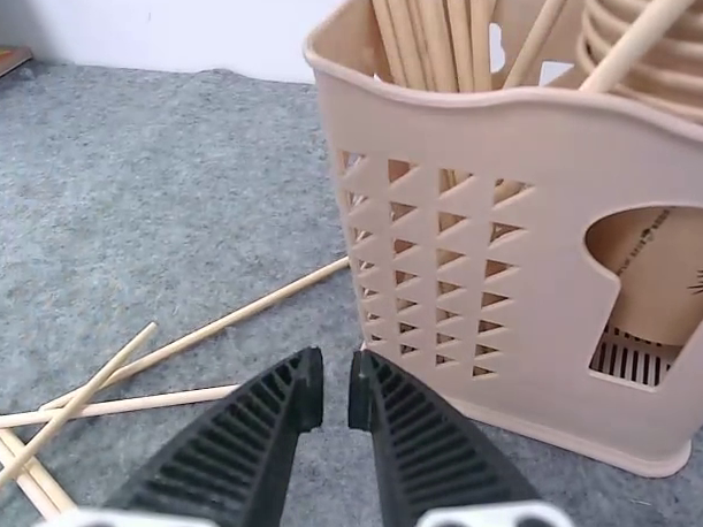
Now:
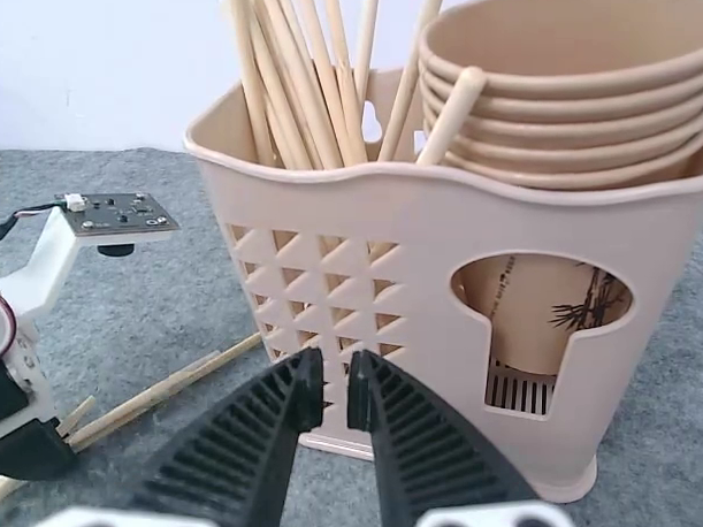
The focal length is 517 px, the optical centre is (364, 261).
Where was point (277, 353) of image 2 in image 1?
[365, 291]
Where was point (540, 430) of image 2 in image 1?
[644, 402]
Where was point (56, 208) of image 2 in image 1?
moved
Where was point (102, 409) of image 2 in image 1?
[180, 330]
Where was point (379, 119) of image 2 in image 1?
[504, 45]
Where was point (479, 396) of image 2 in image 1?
[584, 360]
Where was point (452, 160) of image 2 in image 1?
[621, 90]
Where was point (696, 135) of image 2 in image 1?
out of view
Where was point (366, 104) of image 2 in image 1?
[492, 26]
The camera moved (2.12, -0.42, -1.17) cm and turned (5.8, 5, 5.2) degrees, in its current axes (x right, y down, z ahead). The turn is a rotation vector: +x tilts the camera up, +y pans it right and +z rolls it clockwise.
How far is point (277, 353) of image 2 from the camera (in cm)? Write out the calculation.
In image 1: (365, 291)
Lens distortion: small
With the camera's turn undone = (365, 291) rotated by (-5.8, -5, -5.2) degrees = (325, 346)
Disparity in x = 325 - 277 = 48 px
Pixels from centre = 325 - 364 = -39 px
Depth = (focal length × move right - pixels from centre × move ahead) / disparity = (517 × 2.12 - (-39) × (-1.17)) / 48 = (1096.04 - 45.63) / 48 = 1050.41 / 48 = 21.9 cm
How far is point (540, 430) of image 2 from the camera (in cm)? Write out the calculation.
In image 1: (644, 402)
Lens distortion: small
With the camera's turn undone = (644, 402) rotated by (-5.8, -5, -5.2) degrees = (609, 428)
Disparity in x = 609 - 540 = 69 px
Pixels from centre = 609 - 364 = 245 px
Depth = (focal length × move right - pixels from centre × move ahead) / disparity = (517 × 2.12 - 245 × (-1.17)) / 69 = (1096.04 - (-286.65)) / 69 = 1382.69 / 69 = 20.0 cm
